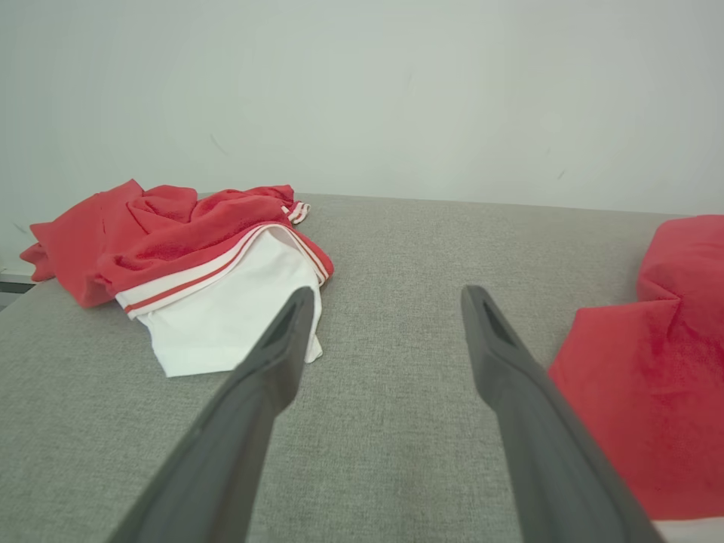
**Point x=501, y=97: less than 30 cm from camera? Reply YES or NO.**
NO

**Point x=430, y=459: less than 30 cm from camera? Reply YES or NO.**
YES

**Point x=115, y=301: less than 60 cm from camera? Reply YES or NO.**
YES

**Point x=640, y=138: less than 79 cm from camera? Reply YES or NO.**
YES

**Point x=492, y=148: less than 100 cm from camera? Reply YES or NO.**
YES

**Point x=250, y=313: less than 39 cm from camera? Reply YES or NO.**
YES

